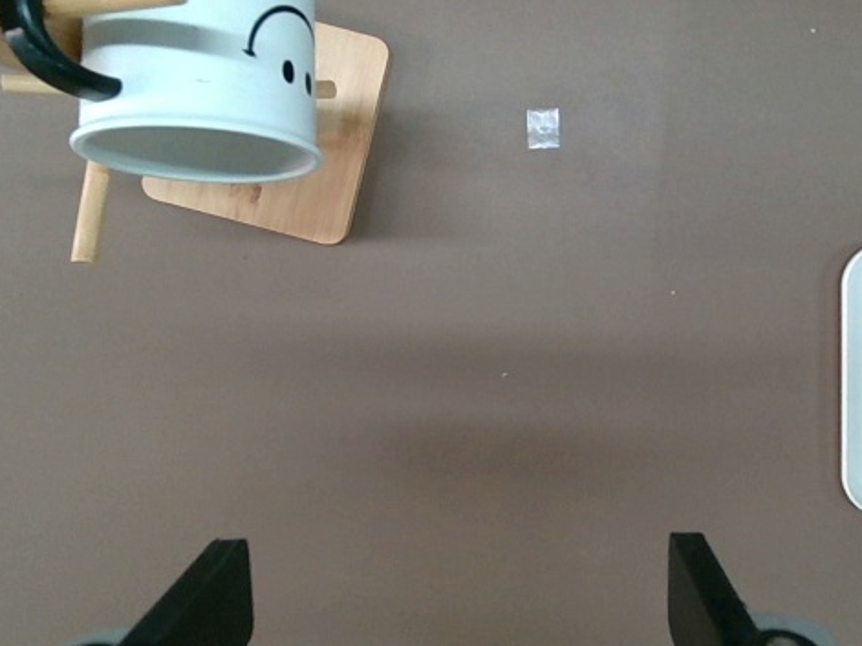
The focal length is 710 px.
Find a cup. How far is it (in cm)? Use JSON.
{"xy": [196, 92], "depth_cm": 25.2}
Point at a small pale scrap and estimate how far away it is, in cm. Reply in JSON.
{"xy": [542, 119], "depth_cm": 54.1}
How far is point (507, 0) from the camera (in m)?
0.533
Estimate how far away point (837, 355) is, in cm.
55.8
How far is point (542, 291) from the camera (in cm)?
55.4
